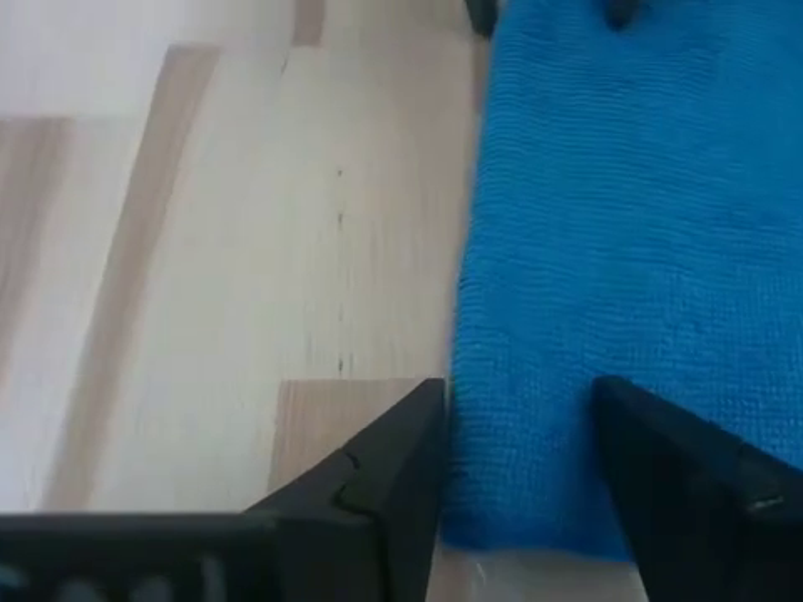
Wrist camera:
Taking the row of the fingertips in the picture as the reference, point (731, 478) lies below it.
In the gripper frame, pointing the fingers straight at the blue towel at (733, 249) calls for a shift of 2.0 inches right and 0.9 inches up.
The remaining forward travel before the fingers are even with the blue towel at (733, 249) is 0.9 inches.
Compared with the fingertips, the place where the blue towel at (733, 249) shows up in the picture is higher.
